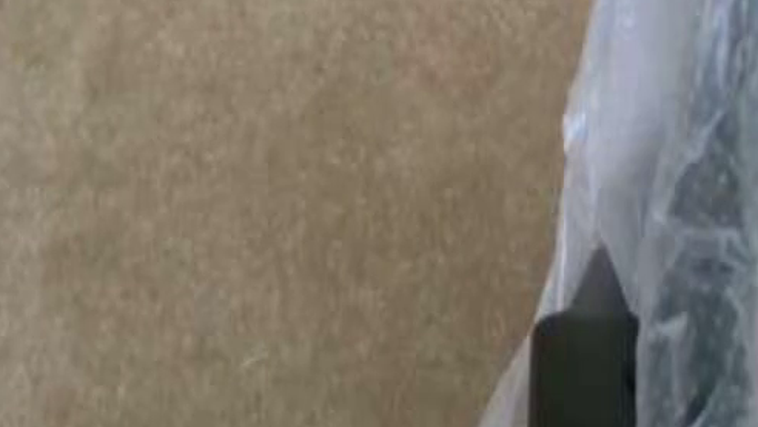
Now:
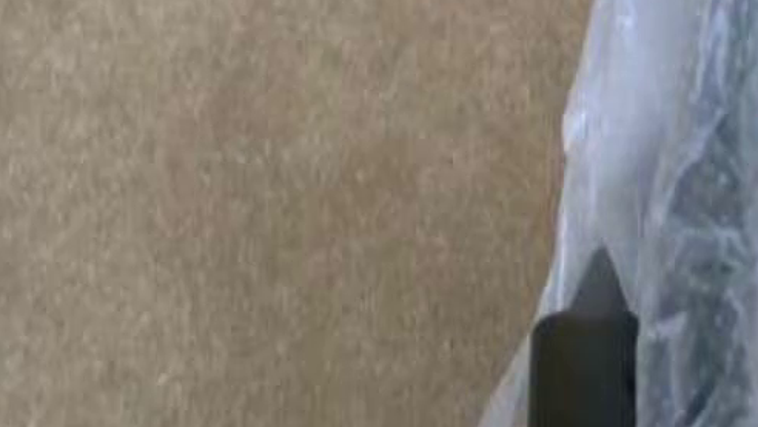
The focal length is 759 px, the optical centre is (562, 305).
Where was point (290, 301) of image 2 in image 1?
[375, 304]
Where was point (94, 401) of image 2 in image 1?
[182, 374]
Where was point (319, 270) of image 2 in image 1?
[405, 279]
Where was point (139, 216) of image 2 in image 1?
[236, 203]
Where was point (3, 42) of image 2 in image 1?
[120, 20]
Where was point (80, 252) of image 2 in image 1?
[178, 229]
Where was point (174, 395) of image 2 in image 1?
[259, 379]
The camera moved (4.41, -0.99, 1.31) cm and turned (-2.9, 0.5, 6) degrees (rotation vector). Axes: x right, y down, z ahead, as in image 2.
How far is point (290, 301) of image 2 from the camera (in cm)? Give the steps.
In image 1: (375, 304)
Lens distortion: small
Without the rotation = (375, 304) rotated by (2.9, -0.5, -6) degrees = (367, 286)
Parallax in x = 367 - 290 = 77 px
Pixels from centre = 367 - 562 = -195 px
Depth = (focal length * move right - pixels from centre * move ahead) / parallax = (759 * 4.41 - (-195) * 1.31) / 77 = (3347.19 - (-255.45)) / 77 = 3602.64 / 77 = 46.8 cm
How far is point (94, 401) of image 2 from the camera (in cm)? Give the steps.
In image 1: (182, 374)
Lens distortion: small, but non-square pixels can throw off triangulation
Depth by eye: about 43.5 cm
